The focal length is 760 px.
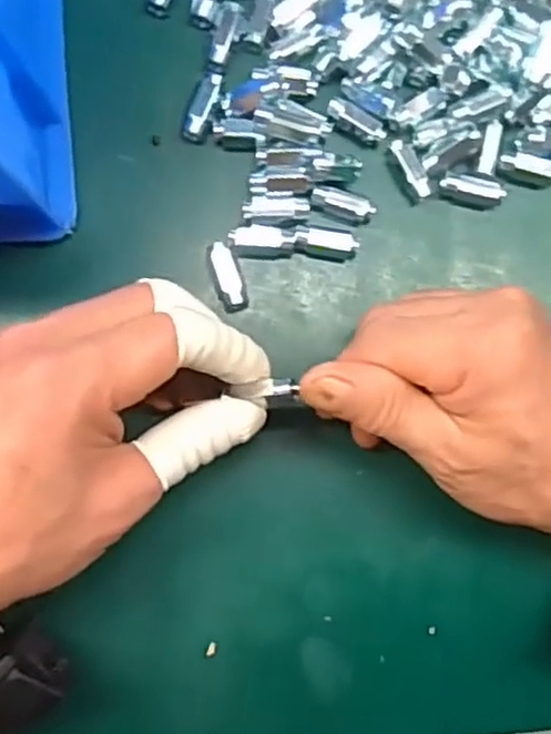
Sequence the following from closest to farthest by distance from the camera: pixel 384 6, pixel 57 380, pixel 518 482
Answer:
pixel 57 380 < pixel 518 482 < pixel 384 6

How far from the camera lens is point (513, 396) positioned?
0.827 ft

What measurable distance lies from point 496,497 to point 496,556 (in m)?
0.07

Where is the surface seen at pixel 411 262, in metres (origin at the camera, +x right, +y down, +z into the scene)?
(0.061, -0.047, 0.334)

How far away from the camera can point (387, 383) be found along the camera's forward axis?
0.878ft

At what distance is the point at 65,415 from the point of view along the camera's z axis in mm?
240

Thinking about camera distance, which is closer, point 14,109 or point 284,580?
point 14,109

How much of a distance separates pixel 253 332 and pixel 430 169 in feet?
0.34

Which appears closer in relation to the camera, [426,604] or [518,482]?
[518,482]

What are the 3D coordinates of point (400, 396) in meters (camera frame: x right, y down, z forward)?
(0.045, 0.010, 0.269)

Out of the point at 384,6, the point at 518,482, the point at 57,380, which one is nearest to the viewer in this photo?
the point at 57,380

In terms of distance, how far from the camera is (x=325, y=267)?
1.100 ft

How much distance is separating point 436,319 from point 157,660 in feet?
0.58

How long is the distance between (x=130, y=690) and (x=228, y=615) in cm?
4.6

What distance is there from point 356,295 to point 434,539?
11.1cm

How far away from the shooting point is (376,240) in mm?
336

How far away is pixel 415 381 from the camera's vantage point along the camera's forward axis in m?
0.27

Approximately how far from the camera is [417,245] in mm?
335

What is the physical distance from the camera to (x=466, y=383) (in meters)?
0.26

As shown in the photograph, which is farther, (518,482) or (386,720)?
(386,720)

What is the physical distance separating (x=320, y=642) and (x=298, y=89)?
0.772 feet

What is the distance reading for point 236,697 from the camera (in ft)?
1.04

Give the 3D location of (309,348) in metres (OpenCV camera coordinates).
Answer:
(0.016, -0.008, 0.331)
